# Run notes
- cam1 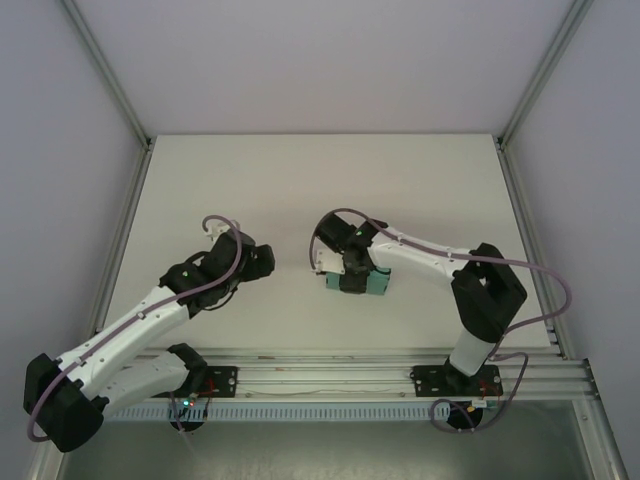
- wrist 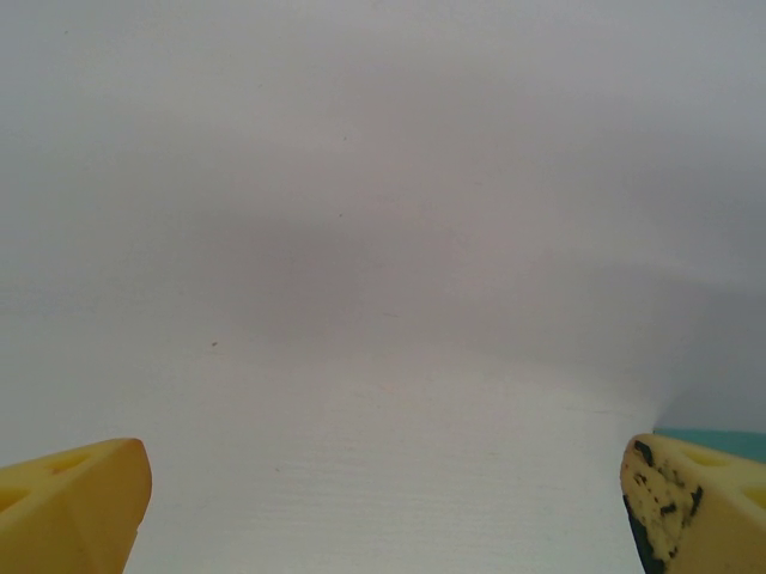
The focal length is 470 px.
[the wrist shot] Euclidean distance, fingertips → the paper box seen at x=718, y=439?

About 0.268 m.

